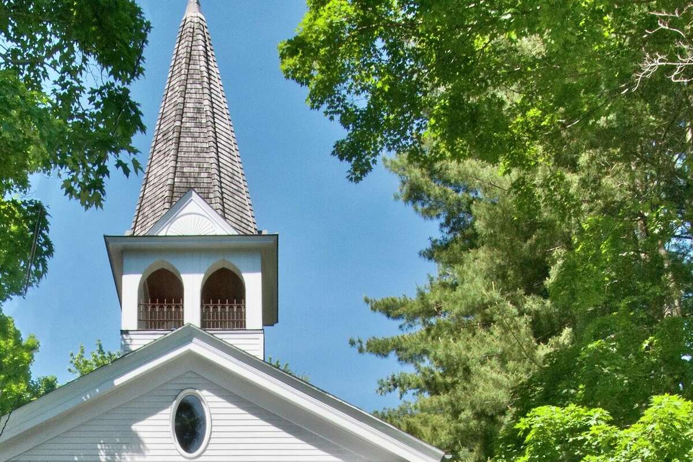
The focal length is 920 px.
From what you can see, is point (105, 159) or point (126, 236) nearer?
point (105, 159)

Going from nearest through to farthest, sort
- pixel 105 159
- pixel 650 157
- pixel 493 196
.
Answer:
1. pixel 105 159
2. pixel 650 157
3. pixel 493 196

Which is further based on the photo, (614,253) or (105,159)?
(614,253)

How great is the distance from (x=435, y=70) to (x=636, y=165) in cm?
779

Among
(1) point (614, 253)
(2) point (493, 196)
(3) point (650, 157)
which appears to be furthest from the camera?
(2) point (493, 196)

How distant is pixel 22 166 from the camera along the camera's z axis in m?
10.5

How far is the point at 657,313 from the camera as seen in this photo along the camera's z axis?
17.0 metres

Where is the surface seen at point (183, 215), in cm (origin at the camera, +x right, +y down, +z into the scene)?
(-306, -30, 1723)

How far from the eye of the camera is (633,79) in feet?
45.4

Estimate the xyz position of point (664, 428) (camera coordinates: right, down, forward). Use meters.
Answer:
(4.22, 2.62, 12.18)

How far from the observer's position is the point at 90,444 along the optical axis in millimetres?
13062

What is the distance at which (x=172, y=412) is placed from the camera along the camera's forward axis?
1328cm

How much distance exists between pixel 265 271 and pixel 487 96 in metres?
5.79

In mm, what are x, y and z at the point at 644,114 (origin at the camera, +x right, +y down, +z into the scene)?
(5927, -2324, 18250)

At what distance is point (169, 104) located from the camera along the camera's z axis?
770 inches

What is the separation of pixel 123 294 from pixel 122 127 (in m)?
5.18

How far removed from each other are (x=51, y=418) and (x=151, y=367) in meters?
1.53

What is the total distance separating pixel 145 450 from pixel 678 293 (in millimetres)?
10014

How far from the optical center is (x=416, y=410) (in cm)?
2670

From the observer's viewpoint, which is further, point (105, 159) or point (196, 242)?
point (196, 242)

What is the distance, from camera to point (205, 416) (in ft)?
43.8

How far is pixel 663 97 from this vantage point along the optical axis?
1766cm

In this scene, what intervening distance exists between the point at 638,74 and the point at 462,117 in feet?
9.44
